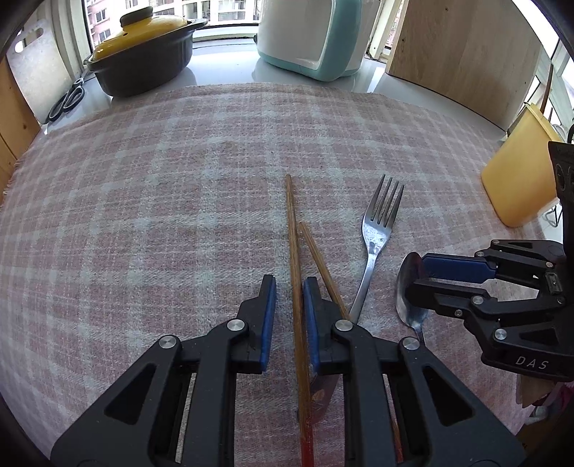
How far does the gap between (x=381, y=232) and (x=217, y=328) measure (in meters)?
0.125

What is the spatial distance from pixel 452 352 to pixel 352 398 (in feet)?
0.448

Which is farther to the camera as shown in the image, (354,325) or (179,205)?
(179,205)

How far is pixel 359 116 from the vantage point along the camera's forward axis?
21.3cm

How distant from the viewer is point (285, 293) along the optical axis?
126 mm

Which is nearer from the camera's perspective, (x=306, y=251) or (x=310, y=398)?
(x=310, y=398)

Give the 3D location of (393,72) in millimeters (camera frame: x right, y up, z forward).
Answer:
(207, 308, 306)

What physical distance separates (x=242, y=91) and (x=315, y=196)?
0.158 meters

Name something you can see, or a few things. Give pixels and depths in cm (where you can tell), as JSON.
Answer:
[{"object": "teal-and-white appliance", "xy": [309, 35]}, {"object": "steel spoon", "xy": [405, 281], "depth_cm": 12.6}, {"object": "yellow container", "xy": [517, 179]}, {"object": "pink checked cloth", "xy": [143, 215], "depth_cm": 13.4}, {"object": "steel fork", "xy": [377, 233], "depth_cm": 14.9}, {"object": "yellow lid", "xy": [142, 31]}]

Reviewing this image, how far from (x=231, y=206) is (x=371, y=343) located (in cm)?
11.8

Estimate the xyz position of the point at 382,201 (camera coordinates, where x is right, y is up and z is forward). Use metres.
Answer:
(0.075, 0.024, 0.161)

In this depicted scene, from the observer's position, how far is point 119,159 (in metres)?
0.152

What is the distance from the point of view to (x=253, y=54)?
0.273m

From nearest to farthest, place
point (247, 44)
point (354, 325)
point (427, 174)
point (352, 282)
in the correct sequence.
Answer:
point (354, 325)
point (352, 282)
point (427, 174)
point (247, 44)

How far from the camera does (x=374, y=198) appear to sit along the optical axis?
0.162 meters

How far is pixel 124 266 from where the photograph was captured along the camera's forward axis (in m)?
0.116

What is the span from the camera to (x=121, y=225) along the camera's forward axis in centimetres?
12.8

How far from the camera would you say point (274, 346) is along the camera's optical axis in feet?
0.368
